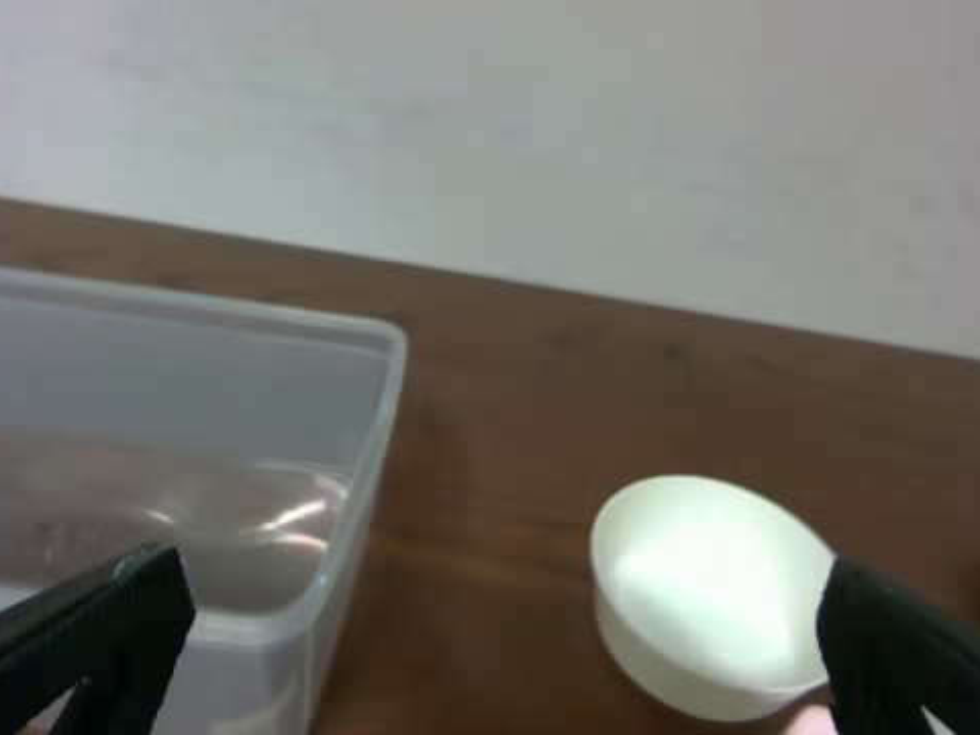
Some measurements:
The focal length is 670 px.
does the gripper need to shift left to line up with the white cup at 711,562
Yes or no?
No.
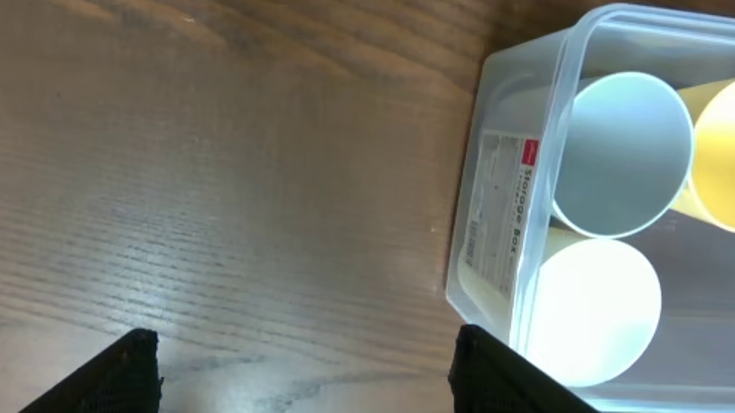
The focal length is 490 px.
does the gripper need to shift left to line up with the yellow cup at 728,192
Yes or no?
No.
